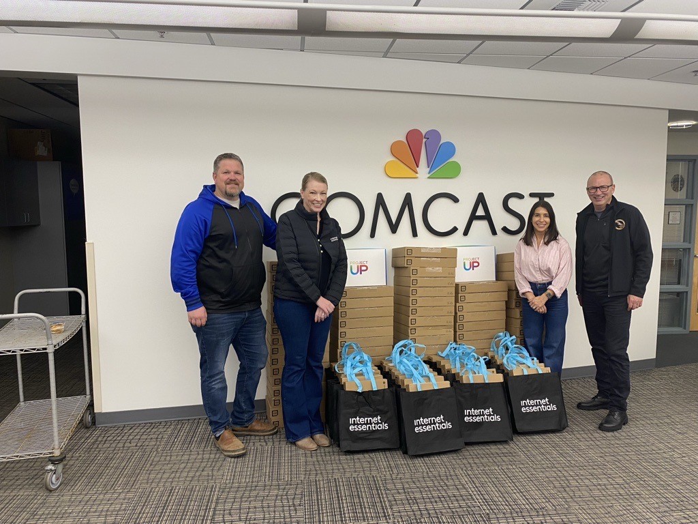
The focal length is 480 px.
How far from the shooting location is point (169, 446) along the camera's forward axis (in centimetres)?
285

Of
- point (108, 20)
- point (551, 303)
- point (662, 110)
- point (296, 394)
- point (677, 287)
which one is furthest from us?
point (677, 287)

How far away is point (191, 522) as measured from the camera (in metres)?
2.11

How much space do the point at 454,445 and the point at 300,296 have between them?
1.23m

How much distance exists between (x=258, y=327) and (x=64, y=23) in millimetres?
1802

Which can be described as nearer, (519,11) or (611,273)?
(519,11)

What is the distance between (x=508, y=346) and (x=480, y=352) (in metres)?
0.22

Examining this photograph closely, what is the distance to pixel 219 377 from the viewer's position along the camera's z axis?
2.73 metres

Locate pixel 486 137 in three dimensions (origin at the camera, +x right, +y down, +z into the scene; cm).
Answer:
(107, -97, 370)

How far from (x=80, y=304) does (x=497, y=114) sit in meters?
5.65

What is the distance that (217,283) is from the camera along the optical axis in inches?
104

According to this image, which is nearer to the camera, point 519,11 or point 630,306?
point 519,11

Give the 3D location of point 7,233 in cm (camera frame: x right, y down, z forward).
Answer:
(-400, -33, 556)

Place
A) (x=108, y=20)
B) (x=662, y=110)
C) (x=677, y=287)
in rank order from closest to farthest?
1. (x=108, y=20)
2. (x=662, y=110)
3. (x=677, y=287)

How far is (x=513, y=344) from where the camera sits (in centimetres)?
331

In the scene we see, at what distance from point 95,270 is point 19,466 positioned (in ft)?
3.86

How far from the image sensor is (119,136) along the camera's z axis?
3.06 meters

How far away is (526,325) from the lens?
3.35 meters

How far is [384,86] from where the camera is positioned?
3.41 m

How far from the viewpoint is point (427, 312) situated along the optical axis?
3.29m

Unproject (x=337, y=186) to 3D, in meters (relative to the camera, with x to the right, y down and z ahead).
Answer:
(-0.09, -0.55, 3.44)

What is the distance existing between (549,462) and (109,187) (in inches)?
123

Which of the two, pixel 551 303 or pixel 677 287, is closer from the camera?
pixel 551 303
